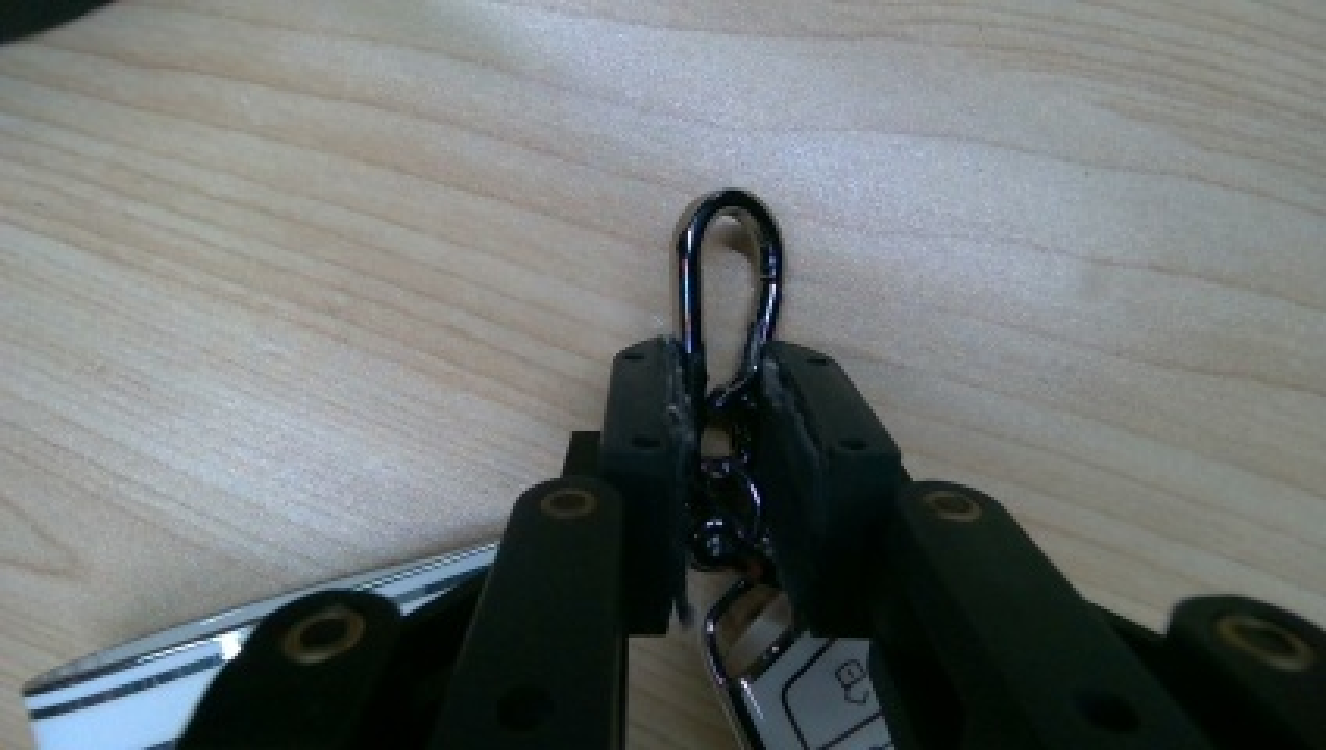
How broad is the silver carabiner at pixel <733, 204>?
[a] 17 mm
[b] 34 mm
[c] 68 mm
a
